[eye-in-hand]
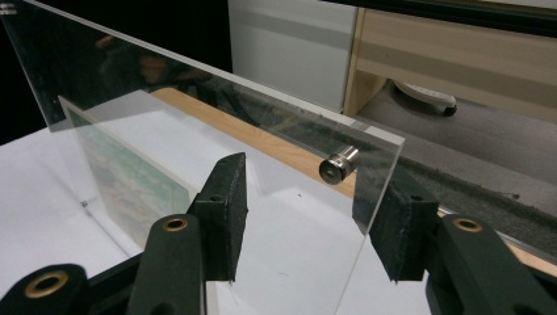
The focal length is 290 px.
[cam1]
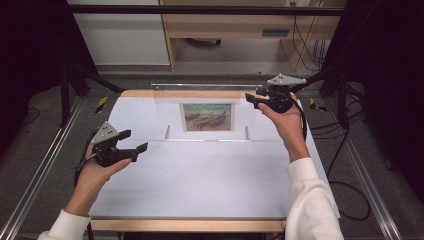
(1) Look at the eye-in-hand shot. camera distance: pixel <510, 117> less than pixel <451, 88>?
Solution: No
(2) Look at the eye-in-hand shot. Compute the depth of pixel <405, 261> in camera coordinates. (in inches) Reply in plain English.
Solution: The camera is separated from pixel <405, 261> by 2.9 inches.
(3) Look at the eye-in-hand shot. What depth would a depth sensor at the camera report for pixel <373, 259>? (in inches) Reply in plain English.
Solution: The distance from the camera to pixel <373, 259> is 11.9 inches.
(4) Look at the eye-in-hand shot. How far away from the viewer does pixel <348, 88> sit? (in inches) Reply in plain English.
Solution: The z-distance from the camera to pixel <348, 88> is 55.4 inches.
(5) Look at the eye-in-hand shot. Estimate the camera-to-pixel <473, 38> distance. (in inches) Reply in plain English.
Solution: Pixel <473, 38> is at a depth of 39.5 inches.
